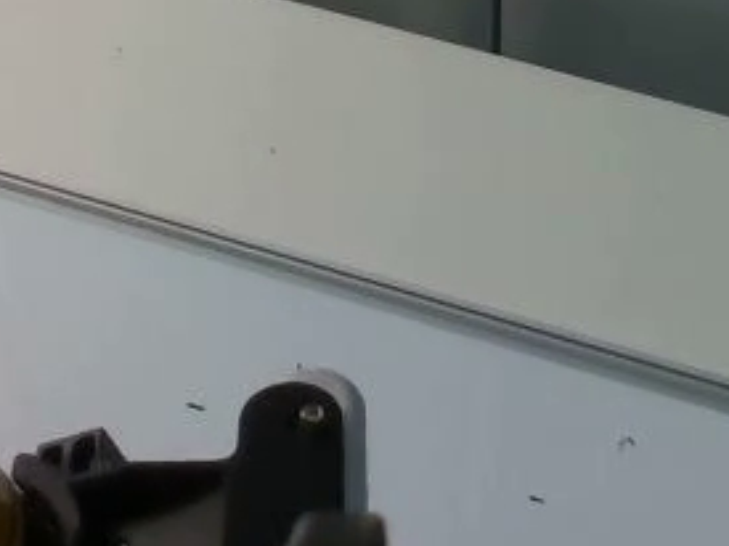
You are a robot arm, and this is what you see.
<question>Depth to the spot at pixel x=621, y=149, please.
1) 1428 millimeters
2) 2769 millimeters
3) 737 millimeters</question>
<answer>3)</answer>
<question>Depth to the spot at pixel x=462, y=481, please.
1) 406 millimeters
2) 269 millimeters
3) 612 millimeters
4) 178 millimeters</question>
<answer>3)</answer>
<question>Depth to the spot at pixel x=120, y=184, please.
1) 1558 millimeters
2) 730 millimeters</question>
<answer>2)</answer>
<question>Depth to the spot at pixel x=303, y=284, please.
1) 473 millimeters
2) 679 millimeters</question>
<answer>2)</answer>
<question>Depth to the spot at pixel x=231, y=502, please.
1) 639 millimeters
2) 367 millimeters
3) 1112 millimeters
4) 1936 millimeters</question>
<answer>2)</answer>
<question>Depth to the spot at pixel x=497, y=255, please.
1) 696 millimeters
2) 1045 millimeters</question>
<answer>1)</answer>
